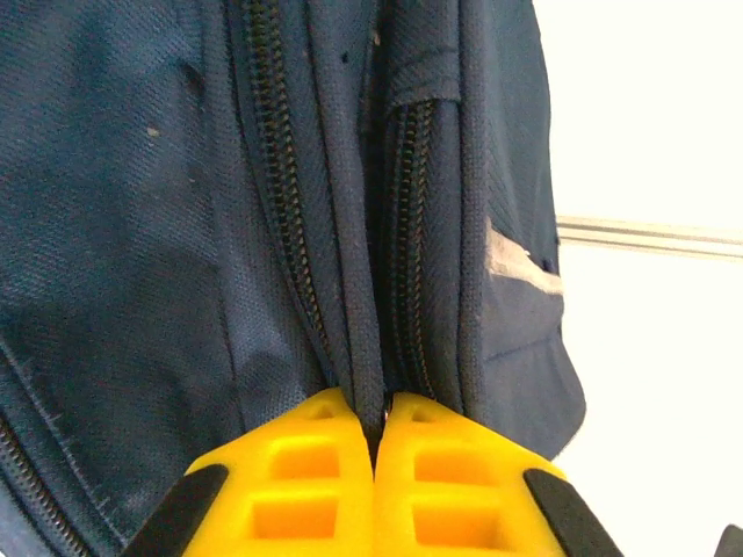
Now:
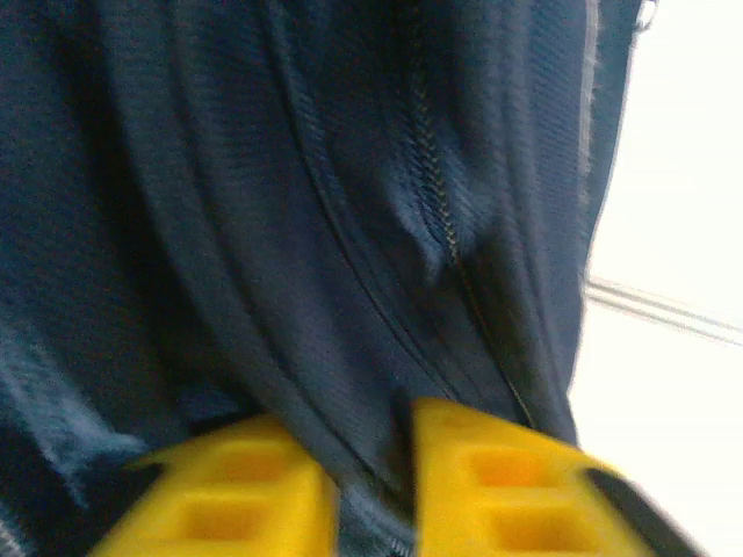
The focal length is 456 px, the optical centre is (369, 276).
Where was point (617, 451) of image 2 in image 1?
[652, 384]
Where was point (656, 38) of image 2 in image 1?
out of view
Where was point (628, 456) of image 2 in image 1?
[664, 387]
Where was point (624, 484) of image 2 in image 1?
on the gripper
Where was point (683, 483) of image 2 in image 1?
[724, 403]
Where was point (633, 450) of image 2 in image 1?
[668, 380]
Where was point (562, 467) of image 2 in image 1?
on the gripper
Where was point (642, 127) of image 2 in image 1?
[606, 58]
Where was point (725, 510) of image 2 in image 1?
out of view
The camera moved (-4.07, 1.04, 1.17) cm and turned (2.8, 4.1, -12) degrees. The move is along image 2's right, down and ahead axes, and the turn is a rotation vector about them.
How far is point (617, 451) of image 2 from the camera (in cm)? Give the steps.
Match in image 1: (652, 384)
Lens distortion: small
Corrected for the turn = (652, 384) rotated by (-2.8, -4.1, 12) degrees = (583, 455)
Parallax in x = 583 − 617 = -34 px
Pixels from centre = 583 − 369 = 214 px
Depth = (focal length × move right − pixels from centre × move ahead) ÷ parallax = (456 × (-4.07) − 214 × 1.17) ÷ (-34) = (-1855.92 − 250.38) ÷ (-34) = -2106.3 ÷ (-34) = 62.0 cm
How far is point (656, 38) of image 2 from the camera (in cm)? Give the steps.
Match in image 1: out of view, so can't triangulate
Depth ≈ 40.1 cm
